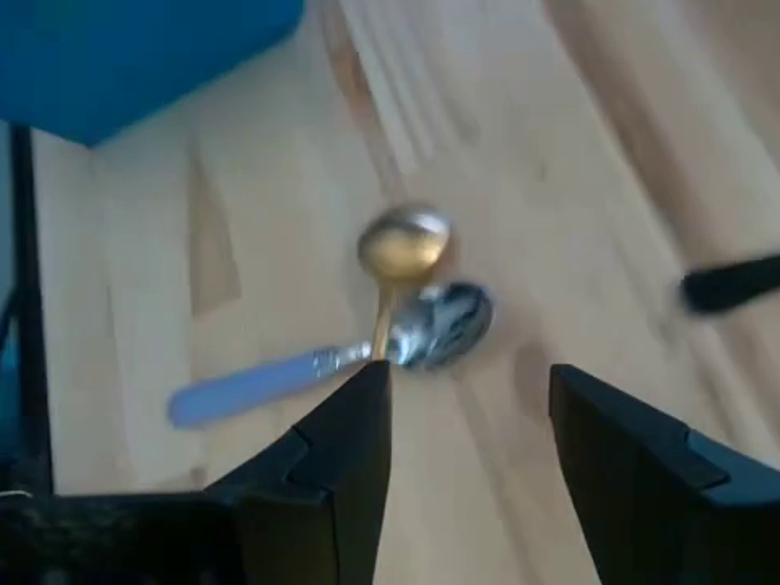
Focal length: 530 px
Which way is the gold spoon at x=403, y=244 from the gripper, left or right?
left
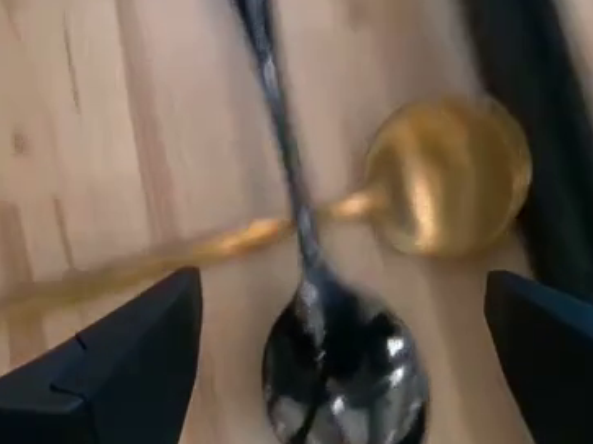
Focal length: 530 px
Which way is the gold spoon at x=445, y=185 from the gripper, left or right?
right
